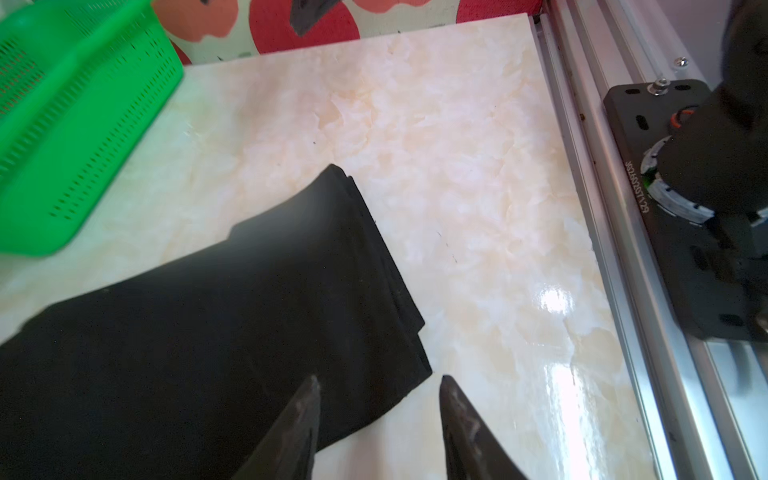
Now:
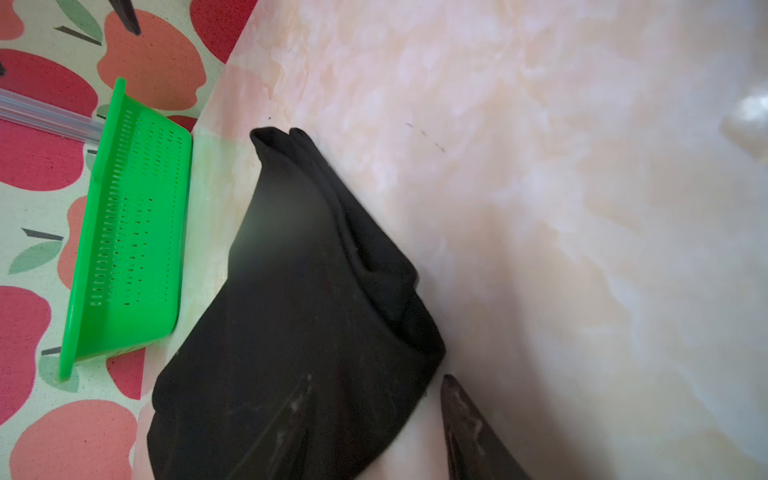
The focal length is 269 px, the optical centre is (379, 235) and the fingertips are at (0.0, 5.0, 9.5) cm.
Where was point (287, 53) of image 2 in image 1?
[351, 112]
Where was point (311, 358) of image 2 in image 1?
[319, 352]
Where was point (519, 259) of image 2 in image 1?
[481, 337]
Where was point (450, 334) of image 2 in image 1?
[434, 364]
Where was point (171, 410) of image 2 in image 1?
[59, 349]
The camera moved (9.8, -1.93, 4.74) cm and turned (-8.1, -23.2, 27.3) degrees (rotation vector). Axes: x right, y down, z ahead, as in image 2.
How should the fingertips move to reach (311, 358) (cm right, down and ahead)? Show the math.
Same point in image 1: (319, 352)
Lens distortion: small
Corrected for the turn = (319, 352) rotated by (8.1, 23.2, -27.3) degrees = (477, 301)
Disparity in x = 477 - 311 = 166 px
Pixels from centre = 477 - 379 = 98 px
Depth = (focal length * move right - pixels from centre * move ahead) / disparity = (269 * 9.8 - 98 * 4.74) / 166 = (2636.2 - 464.52) / 166 = 2171.68 / 166 = 13.1 cm
Right of the camera: about -3.3 cm
Down from the camera: about 5.6 cm
From the fingertips = (right, down, depth) - fingertips = (-3.3, 5.6, 13.1) - (0.0, 5.0, 9.5) = (-3.3, 0.6, 3.6) cm
Between the fingers? no
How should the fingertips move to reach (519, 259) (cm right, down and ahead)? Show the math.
Same point in image 1: (481, 337)
Lens distortion: small
Corrected for the turn = (481, 337) rotated by (8.1, 23.2, -27.3) degrees = (670, 218)
Disparity in x = 670 - 519 = 151 px
Pixels from centre = 670 - 379 = 291 px
Depth = (focal length * move right - pixels from centre * move ahead) / disparity = (269 * 9.8 - 291 * 4.74) / 151 = (2636.2 - 1379.34) / 151 = 1256.86 / 151 = 8.3 cm
Right of the camera = (x - centre x) * depth / focal length = (519 - 379) * 8.3 / 269 = 4.3 cm
Down from the camera = (y - centre y) * depth / focal length = (259 - 235) * 8.3 / 269 = 0.7 cm
From the fingertips = (right, down, depth) - fingertips = (4.3, 0.7, 8.3) - (0.0, 5.0, 9.5) = (4.3, -4.3, -1.2) cm
Between the fingers? no
